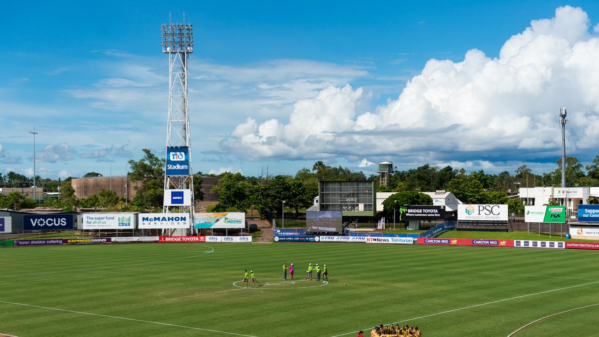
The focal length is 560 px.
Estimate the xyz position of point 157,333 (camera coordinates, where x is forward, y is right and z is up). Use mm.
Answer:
(31156, -7917, -9169)

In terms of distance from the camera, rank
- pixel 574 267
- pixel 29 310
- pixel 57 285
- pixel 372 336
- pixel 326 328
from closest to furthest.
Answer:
pixel 372 336
pixel 326 328
pixel 29 310
pixel 57 285
pixel 574 267

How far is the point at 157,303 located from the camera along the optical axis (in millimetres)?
39531

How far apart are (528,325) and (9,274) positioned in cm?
4831

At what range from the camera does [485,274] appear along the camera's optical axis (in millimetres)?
52594

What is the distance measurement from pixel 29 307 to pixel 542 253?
194 ft

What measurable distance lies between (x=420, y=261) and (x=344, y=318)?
31.2m

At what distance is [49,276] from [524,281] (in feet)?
145

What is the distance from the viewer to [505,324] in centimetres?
3294

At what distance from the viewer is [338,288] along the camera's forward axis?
4500 centimetres

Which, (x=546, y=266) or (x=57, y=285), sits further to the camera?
(x=546, y=266)

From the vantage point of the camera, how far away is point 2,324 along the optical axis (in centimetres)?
3394

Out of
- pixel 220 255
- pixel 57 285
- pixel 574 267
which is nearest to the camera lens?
pixel 57 285

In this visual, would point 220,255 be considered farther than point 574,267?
Yes

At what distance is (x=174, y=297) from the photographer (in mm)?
41625

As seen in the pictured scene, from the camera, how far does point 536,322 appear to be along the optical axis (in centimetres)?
3356

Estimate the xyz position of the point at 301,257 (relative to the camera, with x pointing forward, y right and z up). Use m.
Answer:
(69.44, 0.20, -11.08)

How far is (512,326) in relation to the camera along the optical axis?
32.4m

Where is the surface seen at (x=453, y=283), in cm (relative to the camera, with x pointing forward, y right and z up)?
(4753, 1311, -977)

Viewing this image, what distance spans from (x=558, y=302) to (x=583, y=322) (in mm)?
6303

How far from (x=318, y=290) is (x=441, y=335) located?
14.9 m

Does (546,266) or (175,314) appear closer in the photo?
(175,314)

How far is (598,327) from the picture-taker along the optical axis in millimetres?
32125
